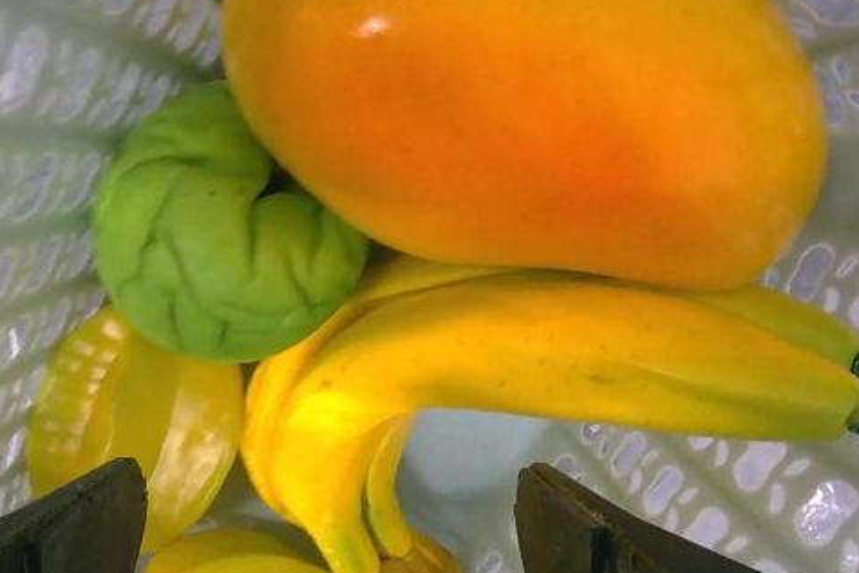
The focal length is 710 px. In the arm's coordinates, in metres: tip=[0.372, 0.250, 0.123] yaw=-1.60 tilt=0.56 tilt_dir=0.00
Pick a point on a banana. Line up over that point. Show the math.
Banana: pixel (579, 351)
Spot straight below the gripper: (347, 413)
Offset right in the image ≈ 0.047 m
Offset up in the image ≈ 0.026 m
Image right, in the arm's axes = (cos(yaw), sin(yaw)) = (cos(-1.60), sin(-1.60)) = (-0.029, -1.000)
Image up, in the arm's axes = (-sin(yaw), cos(yaw)) = (1.000, -0.029)
Move = offset right × image right + offset up × image up = 0.047 × (-0.029, -1.000) + 0.026 × (1.000, -0.029) = (0.025, -0.048) m
Goal = tip + move = (0.372, 0.250) + (0.025, -0.048) = (0.397, 0.202) m
Distance to move = √(0.025² + (-0.048)²) = 0.054 m
Lined up already (within 0.02 m)? 0.054 ≥ 0.02, so no
